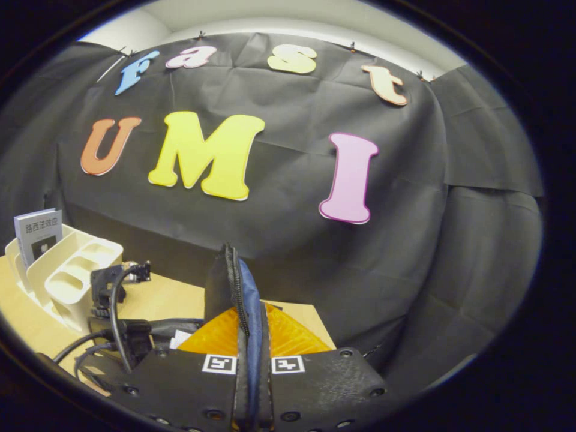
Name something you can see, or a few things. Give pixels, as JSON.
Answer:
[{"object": "cream plastic bookshelf", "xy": [69, 270]}]

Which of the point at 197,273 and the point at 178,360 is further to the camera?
the point at 197,273

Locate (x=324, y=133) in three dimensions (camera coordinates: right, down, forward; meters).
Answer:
(0.129, -0.299, 0.578)

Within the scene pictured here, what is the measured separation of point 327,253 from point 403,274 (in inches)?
12.48

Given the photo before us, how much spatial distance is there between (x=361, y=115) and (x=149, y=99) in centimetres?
80.8

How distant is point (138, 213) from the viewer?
536 mm

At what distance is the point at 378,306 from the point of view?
60.8cm

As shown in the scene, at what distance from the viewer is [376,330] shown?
61.1 cm

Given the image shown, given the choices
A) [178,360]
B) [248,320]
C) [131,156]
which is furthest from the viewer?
[131,156]

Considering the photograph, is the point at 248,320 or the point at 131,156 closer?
the point at 248,320

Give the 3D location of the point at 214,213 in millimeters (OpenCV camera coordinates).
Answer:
(-218, -11, 564)

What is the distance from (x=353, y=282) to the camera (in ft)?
2.01

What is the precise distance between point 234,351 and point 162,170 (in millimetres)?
663

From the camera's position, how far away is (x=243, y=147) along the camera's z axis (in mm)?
561

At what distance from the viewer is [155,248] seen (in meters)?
0.55

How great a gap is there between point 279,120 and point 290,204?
31.1cm

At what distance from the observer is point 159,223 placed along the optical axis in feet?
1.79

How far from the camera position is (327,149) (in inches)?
22.56
